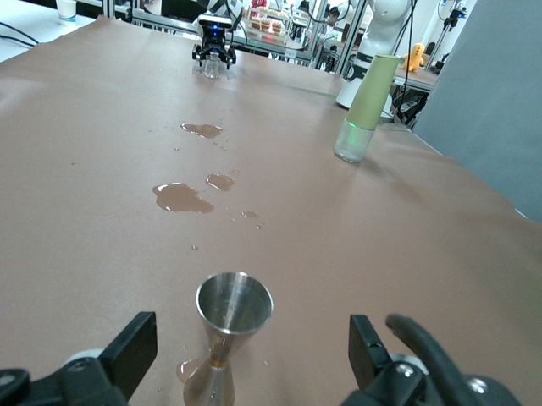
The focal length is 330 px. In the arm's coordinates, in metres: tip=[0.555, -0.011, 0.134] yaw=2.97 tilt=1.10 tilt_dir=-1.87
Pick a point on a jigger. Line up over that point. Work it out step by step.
Jigger: at (234, 304)
Spot straight below the gripper: below the picture
Offset right in the picture ≈ -0.007 m
Offset up in the picture ≈ 0.048 m
Picture right, in the arm's axes = (cos(yaw), sin(yaw)) = (cos(2.97), sin(2.97)) = (-0.985, 0.171)
Picture up, in the arm's axes = (-sin(yaw), cos(yaw)) = (-0.171, -0.985)
Move = offset right * picture right + offset up * picture up = -0.007 * (-0.985, 0.171) + 0.048 * (-0.171, -0.985) = (-0.001, -0.048) m
New position = tip + move = (0.555, -0.011) + (-0.001, -0.048) = (0.554, -0.059) m
Length of the move = sqrt((-0.001)^2 + (-0.048)^2) = 0.048 m
Lined up before the move (within 0.02 m)? 0.048 >= 0.02, so no
